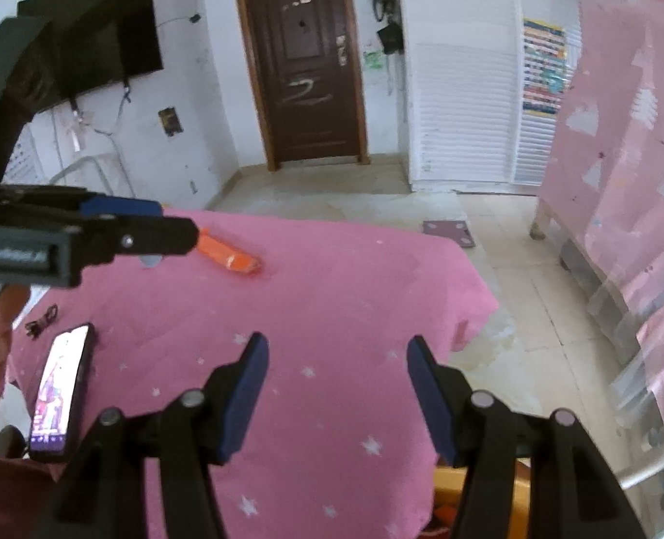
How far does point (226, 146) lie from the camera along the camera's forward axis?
227.8cm

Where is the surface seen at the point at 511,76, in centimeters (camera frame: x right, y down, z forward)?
(110.3, -119.9, 131.0)

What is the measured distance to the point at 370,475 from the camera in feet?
0.483

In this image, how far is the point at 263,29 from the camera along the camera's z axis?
1.760m

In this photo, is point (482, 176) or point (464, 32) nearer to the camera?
point (464, 32)

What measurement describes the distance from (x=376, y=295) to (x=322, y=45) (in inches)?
93.98

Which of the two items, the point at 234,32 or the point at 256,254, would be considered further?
the point at 234,32

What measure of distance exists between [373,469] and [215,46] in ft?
8.909

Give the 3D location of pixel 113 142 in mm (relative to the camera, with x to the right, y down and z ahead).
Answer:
(-1056, -612, 1059)

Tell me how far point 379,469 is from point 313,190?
2112 millimetres

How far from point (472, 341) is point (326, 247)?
0.932 meters

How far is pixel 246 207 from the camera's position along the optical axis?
2065mm

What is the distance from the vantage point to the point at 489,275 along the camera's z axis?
1.272 meters

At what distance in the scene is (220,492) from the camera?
14.1cm

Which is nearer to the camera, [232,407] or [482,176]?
[232,407]

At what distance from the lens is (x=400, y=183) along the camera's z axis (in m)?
2.079

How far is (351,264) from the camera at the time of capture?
29.7 cm

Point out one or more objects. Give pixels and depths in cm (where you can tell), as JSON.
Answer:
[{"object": "colourful poster", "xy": [543, 67], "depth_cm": 123.0}, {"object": "tabletop", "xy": [332, 314], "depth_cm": 25.0}, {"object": "lit phone", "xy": [61, 392]}]
